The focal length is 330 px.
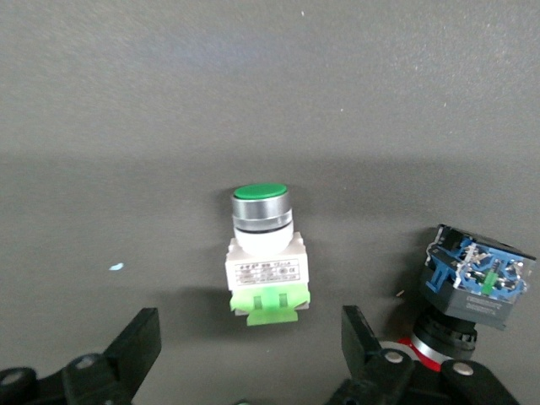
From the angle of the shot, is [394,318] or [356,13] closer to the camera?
[356,13]

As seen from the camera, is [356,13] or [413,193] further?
[413,193]

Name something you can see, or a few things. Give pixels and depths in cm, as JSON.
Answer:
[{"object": "green button", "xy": [265, 257], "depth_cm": 14.7}]

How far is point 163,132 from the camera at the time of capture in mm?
158

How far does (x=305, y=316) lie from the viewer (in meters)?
0.19

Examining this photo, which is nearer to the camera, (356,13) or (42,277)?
(356,13)

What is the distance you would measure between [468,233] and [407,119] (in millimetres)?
68

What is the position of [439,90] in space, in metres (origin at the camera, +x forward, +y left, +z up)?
(0.156, -0.080, 0.056)

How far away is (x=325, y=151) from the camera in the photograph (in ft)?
0.53

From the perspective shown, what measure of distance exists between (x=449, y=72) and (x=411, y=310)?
12.9 centimetres

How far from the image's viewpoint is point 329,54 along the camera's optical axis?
151 mm

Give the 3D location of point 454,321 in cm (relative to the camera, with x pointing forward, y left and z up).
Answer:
(16.1, -9.0, -5.7)

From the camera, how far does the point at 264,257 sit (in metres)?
0.15

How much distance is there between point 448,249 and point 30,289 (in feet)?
0.74

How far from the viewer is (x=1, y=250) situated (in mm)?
172

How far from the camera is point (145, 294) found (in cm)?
18.2

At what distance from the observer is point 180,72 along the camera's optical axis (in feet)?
0.49

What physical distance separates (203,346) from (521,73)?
0.22m
